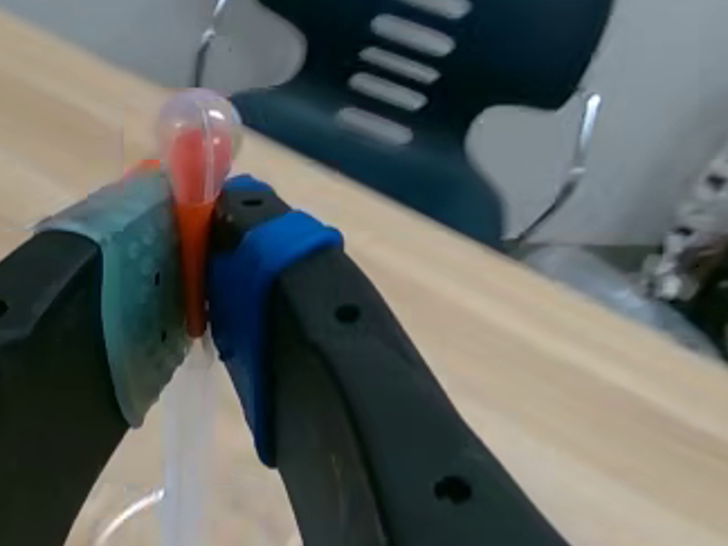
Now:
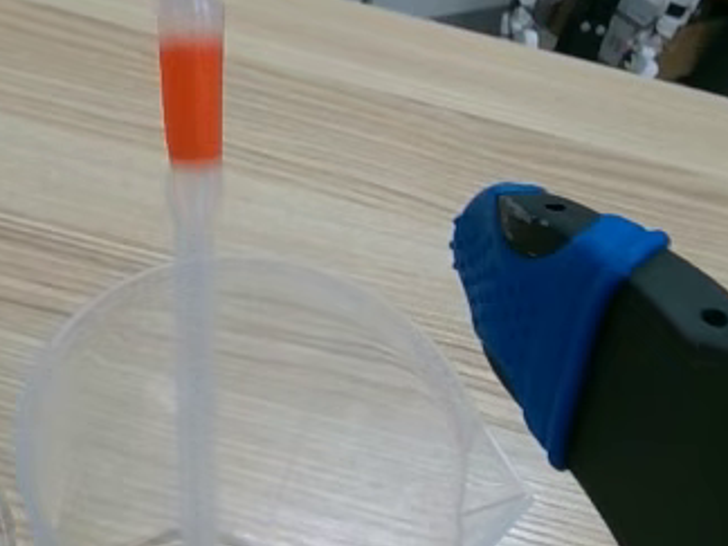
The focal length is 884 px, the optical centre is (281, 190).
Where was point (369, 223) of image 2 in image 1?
[534, 450]
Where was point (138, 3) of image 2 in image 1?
[392, 249]
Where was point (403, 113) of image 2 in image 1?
[566, 373]
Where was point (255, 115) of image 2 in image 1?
[464, 353]
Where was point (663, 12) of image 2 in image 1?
out of view
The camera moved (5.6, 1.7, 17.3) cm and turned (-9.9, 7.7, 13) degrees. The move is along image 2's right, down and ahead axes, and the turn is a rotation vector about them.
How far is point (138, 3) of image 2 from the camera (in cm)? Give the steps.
In image 1: (392, 249)
Lens distortion: small
Corrected for the turn = (392, 249) rotated by (9.9, -7.7, -13) degrees = (267, 84)
Shift in x = 267 - 138 = 129 px
Pixels from centre = 267 - 281 = -14 px
Depth = (focal length * move right - pixels from centre * move ahead) / shift = (884 * 5.6 - (-14) * 17.3) / 129 = (4950.4 - (-242.2)) / 129 = 5192.6 / 129 = 40.3 cm
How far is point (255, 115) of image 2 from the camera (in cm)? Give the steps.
In image 1: (464, 353)
Lens distortion: small
Corrected for the turn = (464, 353) rotated by (9.9, -7.7, -13) degrees = (356, 167)
Shift in x = 356 - 255 = 101 px
Pixels from centre = 356 - 281 = 75 px
Depth = (focal length * move right - pixels from centre * move ahead) / shift = (884 * 5.6 - 75 * 17.3) / 101 = (4950.4 - 1297.5) / 101 = 3652.9 / 101 = 36.2 cm
